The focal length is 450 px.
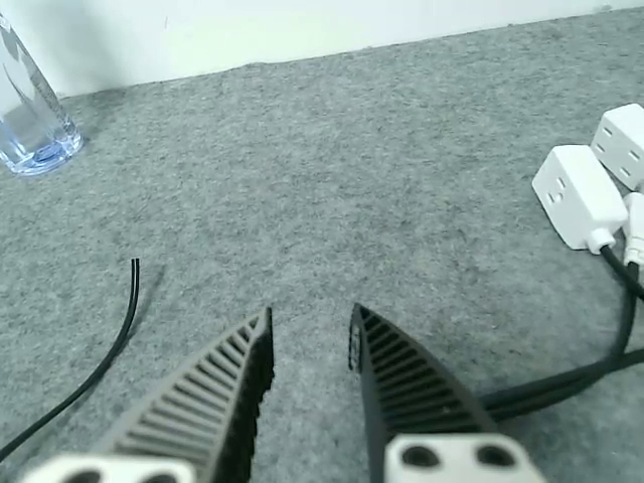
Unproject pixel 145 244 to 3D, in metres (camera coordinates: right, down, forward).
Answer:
(-0.109, 0.001, 0.285)

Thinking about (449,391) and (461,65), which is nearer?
(449,391)

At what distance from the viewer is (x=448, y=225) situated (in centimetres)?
25.6

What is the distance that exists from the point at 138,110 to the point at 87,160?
7.1 cm

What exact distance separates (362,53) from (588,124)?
0.657 ft

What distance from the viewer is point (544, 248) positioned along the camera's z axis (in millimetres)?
235

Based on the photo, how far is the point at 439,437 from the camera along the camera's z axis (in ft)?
0.254

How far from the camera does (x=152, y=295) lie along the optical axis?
10.04 inches

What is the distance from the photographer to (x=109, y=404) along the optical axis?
0.702 ft

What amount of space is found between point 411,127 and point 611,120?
12.1 cm

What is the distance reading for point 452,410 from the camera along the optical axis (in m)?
0.088

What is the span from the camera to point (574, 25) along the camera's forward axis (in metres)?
0.384

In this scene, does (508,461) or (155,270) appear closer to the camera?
(508,461)

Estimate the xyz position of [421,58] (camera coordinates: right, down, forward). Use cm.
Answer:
(8.6, -15.6, 38.7)

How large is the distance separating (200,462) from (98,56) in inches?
17.26

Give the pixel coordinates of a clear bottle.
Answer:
(30, 121)

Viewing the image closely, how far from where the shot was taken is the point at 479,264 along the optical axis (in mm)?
235
